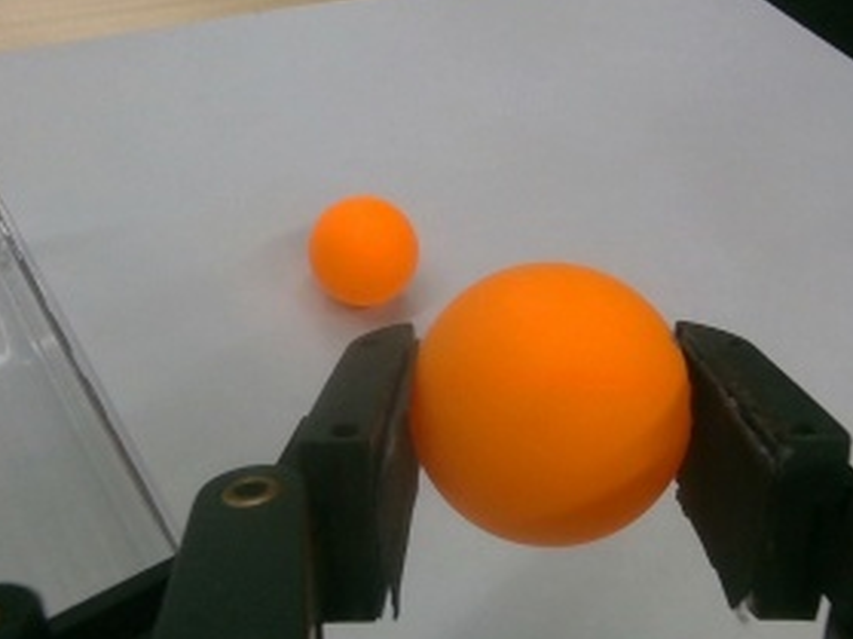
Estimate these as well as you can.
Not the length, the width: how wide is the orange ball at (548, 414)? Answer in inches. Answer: 1.3 inches
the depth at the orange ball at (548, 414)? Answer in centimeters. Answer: 7.1 centimeters
